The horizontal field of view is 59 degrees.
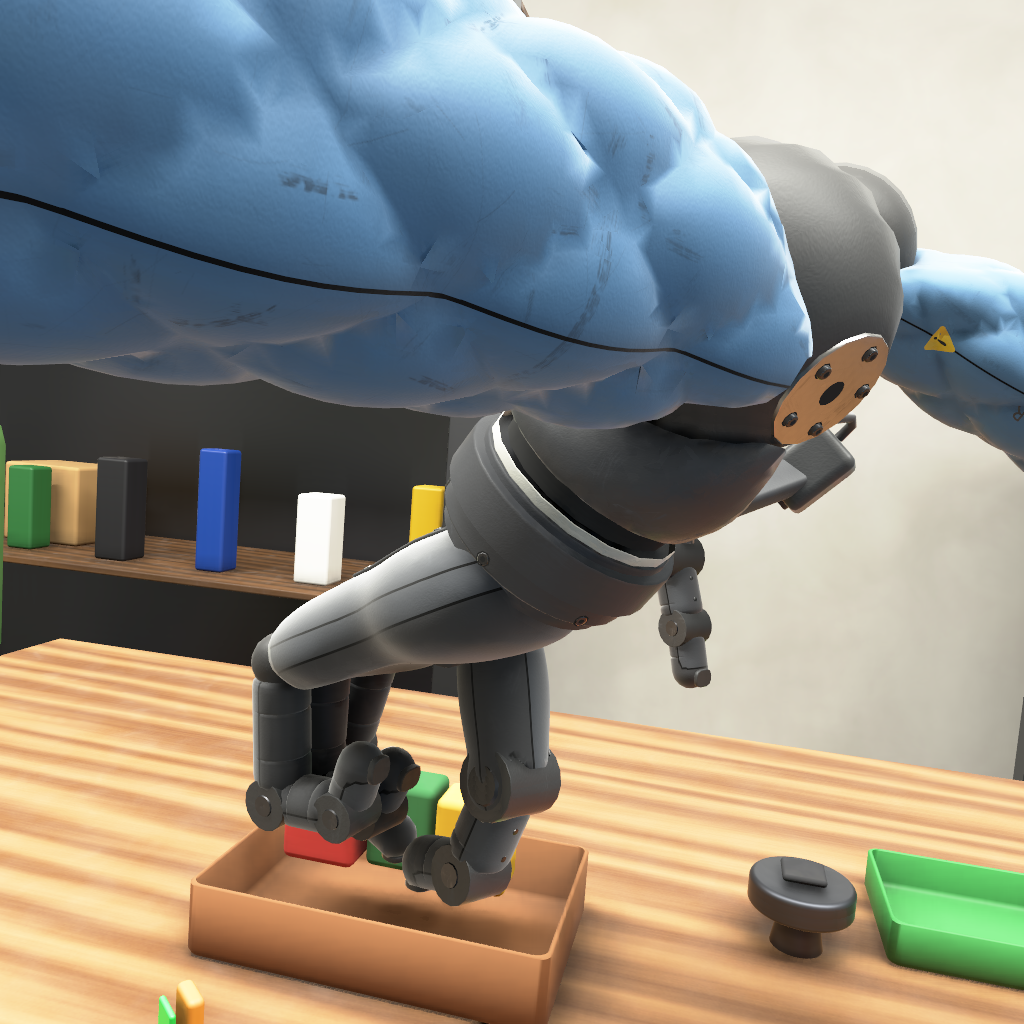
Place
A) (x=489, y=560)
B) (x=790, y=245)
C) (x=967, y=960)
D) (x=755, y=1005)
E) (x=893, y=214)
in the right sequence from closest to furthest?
(x=790, y=245) → (x=489, y=560) → (x=893, y=214) → (x=755, y=1005) → (x=967, y=960)

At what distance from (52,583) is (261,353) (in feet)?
9.292

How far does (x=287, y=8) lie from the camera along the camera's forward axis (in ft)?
0.313

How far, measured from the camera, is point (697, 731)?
2.819 meters

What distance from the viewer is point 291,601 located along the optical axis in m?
2.441

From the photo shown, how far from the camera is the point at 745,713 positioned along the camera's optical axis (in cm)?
278.0

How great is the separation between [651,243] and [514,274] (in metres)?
0.027

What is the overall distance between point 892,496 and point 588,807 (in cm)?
214.7

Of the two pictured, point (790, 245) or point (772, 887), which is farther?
point (772, 887)

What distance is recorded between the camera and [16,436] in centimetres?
261.4

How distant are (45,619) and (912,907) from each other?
2590mm

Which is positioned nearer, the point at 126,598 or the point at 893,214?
the point at 893,214

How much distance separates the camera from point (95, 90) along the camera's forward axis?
0.271 feet

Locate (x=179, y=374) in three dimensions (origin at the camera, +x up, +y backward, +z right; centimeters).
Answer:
(1.9, -12.3, -4.6)

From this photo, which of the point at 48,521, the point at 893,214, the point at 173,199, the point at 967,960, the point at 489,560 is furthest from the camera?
the point at 48,521

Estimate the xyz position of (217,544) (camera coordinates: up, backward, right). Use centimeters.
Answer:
(-7.4, -203.2, -66.8)

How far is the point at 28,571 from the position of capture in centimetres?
263.8

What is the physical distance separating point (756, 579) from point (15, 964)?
2.459 metres

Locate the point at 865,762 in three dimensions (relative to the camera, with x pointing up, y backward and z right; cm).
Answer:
(-26.7, -95.6, 37.7)

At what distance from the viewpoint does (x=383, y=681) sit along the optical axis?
0.322 m

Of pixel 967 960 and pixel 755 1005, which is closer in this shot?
pixel 755 1005

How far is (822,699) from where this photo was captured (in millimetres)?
2722

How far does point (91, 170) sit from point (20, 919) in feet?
1.997
